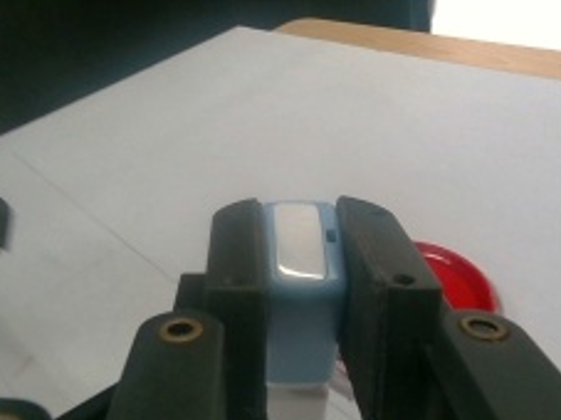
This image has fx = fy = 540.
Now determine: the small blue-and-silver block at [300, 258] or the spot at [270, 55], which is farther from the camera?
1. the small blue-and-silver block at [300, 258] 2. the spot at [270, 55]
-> 2
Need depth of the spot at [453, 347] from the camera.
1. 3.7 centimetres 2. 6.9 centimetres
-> 2
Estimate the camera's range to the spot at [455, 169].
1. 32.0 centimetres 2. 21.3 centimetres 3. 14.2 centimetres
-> 1
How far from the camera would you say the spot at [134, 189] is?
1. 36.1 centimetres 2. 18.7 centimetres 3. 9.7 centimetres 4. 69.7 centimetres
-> 1
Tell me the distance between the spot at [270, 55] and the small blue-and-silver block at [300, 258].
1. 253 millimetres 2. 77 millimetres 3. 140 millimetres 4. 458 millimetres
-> 4
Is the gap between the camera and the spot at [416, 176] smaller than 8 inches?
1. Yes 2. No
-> 2
